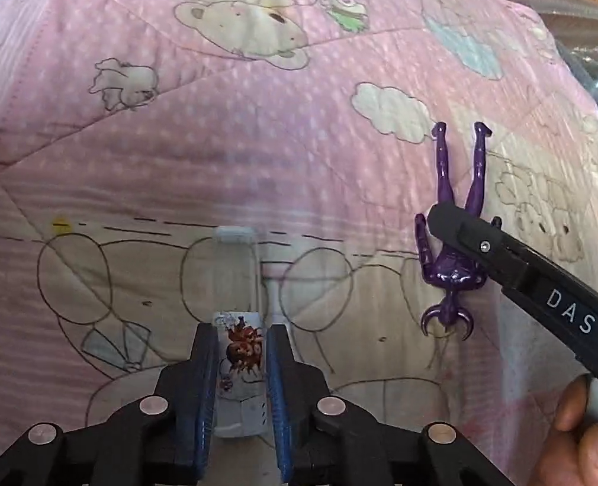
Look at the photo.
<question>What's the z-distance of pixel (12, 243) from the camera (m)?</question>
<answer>Roughly 0.111 metres from the viewpoint.</answer>
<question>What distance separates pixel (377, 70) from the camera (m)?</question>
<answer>0.227 metres, roughly.</answer>
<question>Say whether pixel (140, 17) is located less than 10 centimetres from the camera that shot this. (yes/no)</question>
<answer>No.</answer>
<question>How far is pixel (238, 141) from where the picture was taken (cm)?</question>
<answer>Estimated at 16.5 centimetres.</answer>
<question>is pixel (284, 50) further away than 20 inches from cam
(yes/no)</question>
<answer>No.</answer>
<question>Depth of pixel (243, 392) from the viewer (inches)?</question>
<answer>4.6 inches or so.</answer>
